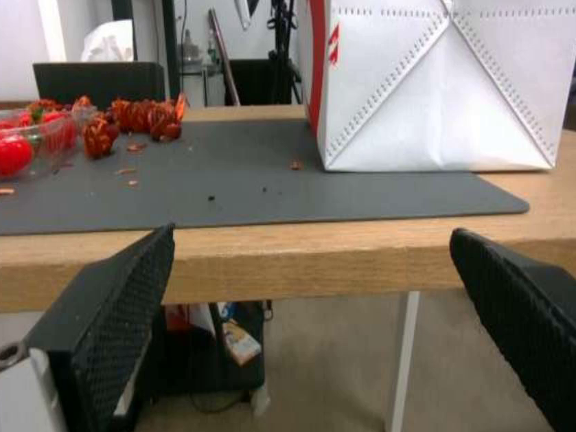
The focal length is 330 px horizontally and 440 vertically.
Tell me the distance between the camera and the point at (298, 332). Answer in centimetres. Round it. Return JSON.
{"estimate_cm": 143}
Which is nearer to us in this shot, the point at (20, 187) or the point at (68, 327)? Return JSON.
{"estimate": "point at (68, 327)"}
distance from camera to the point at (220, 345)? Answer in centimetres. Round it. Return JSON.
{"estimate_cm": 119}
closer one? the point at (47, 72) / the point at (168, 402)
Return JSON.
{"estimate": "point at (47, 72)"}
